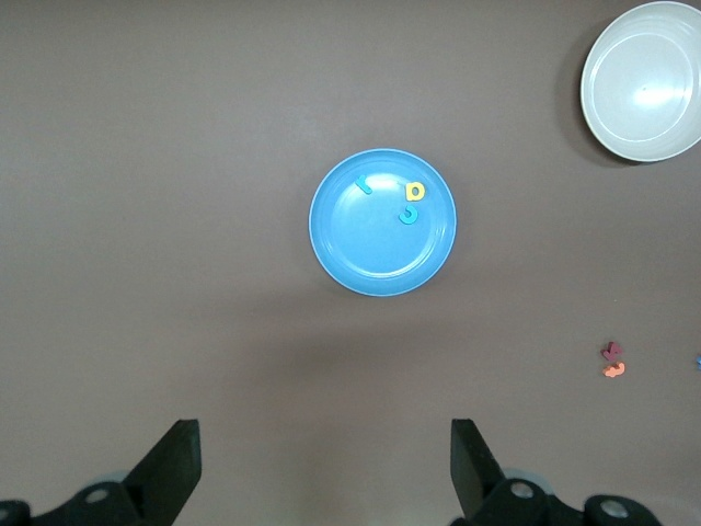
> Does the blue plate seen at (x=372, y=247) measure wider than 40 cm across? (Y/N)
N
